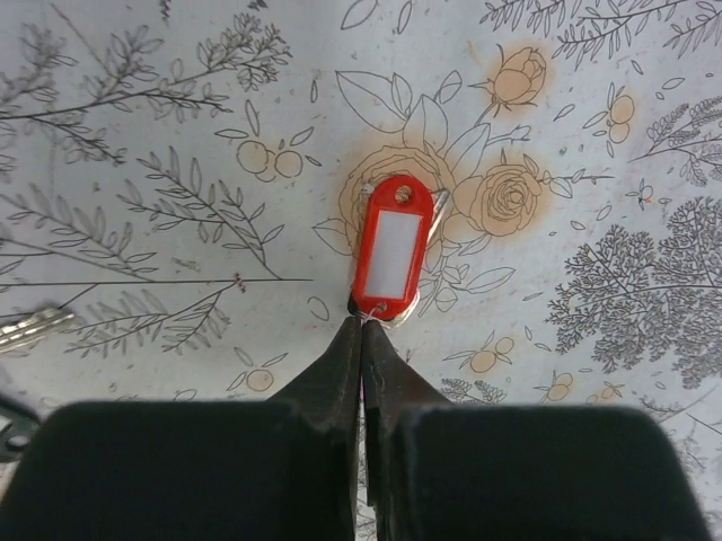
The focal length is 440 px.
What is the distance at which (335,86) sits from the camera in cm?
12.7

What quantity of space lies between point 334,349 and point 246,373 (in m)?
0.054

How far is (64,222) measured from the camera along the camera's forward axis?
0.121 meters

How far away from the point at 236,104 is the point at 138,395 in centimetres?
9.9

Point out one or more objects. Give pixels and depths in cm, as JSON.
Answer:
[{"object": "loose silver key", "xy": [29, 326], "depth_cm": 12.7}, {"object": "red-tagged key", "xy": [389, 246], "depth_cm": 14.6}]

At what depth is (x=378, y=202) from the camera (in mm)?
140

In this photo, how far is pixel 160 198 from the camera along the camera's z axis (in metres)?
0.125

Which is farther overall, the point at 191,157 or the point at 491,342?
the point at 491,342

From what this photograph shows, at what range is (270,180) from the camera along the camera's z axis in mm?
132

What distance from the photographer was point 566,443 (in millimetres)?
32

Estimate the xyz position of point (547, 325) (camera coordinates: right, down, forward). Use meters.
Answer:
(0.076, 0.021, 0.183)

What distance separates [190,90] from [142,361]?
0.085 metres

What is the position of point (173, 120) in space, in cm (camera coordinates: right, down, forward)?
(-5.2, -4.2, 11.9)

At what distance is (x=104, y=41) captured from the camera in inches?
4.26

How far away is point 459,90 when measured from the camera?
0.450 ft

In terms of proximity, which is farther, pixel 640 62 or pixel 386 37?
pixel 640 62

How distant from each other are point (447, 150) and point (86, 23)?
104mm

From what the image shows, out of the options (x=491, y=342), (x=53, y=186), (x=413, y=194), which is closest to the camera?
(x=53, y=186)
